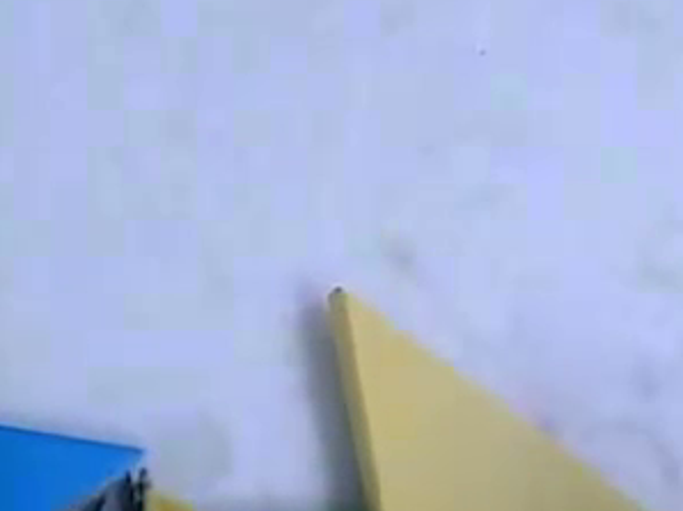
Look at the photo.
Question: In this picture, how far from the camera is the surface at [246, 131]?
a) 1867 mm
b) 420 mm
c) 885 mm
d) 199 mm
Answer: d

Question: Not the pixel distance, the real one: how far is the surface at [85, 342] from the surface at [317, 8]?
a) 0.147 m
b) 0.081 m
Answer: b

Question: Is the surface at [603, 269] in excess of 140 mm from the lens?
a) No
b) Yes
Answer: b

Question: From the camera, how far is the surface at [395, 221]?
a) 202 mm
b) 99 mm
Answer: a

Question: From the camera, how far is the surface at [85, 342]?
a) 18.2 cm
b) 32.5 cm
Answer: a

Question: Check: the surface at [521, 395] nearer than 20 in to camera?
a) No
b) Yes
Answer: b

